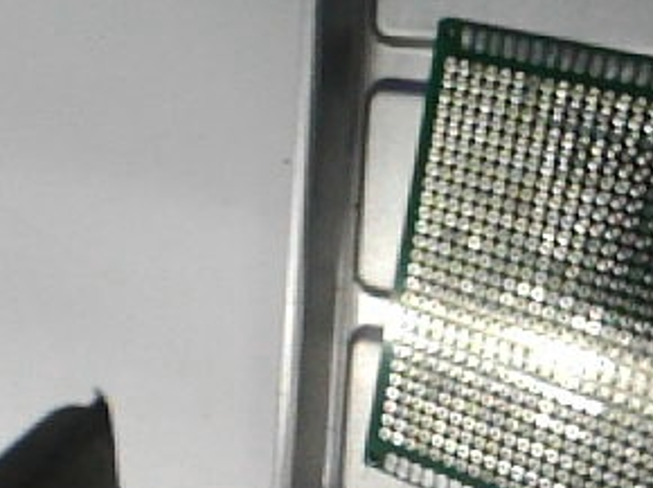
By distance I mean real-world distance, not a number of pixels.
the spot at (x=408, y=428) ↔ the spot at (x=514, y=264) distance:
36 mm.
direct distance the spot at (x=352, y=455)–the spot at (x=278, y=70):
71 mm.
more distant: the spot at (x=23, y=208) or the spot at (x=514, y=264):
The spot at (x=23, y=208).
